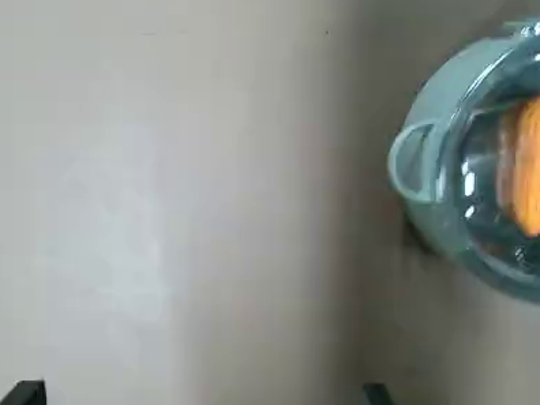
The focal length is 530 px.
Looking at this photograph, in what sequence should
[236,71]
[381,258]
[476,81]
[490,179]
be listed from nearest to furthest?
[476,81] → [490,179] → [236,71] → [381,258]

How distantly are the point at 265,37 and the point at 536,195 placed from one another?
1.006 feet

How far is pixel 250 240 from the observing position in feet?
1.973

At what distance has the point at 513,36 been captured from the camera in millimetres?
455

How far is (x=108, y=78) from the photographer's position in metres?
0.564

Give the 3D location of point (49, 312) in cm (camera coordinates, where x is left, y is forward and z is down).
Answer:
(26.2, 60.8, 13.1)

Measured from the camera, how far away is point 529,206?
50.1cm

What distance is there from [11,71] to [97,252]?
0.721 ft

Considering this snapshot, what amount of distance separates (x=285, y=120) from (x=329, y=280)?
0.618 feet

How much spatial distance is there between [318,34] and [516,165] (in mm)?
235

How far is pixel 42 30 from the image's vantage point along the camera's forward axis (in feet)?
1.812

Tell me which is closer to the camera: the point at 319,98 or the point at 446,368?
the point at 319,98

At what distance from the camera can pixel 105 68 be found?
562mm

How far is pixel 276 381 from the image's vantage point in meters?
0.634

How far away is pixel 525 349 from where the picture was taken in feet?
2.092

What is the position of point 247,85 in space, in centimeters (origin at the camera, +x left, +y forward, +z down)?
(2.5, 57.1, -12.5)

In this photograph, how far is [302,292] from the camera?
2.017 ft

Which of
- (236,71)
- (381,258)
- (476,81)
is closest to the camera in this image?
(476,81)

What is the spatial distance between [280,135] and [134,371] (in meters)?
0.331

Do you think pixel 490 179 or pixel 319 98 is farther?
pixel 319 98

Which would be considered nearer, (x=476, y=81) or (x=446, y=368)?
(x=476, y=81)

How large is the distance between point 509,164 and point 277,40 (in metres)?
0.260

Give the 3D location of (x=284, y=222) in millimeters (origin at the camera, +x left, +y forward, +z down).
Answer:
(-15, 599, 23)
